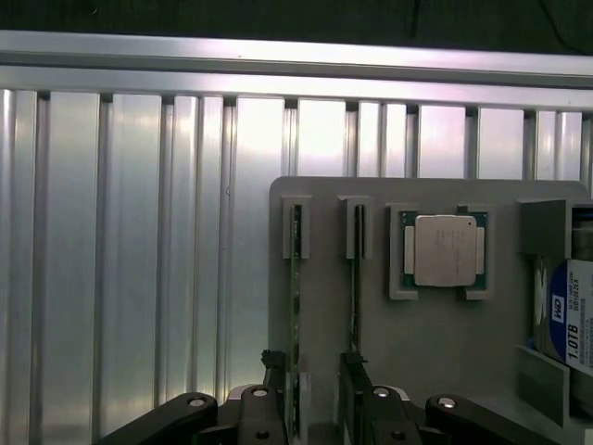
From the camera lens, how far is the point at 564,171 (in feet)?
0.80

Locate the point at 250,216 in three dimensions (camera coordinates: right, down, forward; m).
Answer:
(-0.029, -0.007, 0.234)

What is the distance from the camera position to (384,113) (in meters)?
0.24

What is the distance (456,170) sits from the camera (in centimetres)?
23.9

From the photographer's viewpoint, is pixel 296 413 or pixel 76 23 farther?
pixel 76 23

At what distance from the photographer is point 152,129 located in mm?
235

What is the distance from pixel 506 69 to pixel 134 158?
252mm

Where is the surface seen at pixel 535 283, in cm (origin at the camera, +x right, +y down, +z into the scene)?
(15.1, 3.6, 22.8)

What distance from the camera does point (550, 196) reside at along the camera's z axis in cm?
23.6

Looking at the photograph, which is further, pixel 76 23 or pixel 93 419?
pixel 76 23

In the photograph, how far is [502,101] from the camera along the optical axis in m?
0.24

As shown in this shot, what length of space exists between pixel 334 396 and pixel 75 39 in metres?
0.28

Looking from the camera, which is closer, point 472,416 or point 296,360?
point 472,416

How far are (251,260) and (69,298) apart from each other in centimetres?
11.9

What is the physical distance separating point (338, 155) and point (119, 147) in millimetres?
141

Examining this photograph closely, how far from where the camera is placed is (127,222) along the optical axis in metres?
0.23

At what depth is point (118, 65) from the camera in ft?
0.78

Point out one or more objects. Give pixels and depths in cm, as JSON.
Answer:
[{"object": "ram", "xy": [296, 297], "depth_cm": 21.7}]
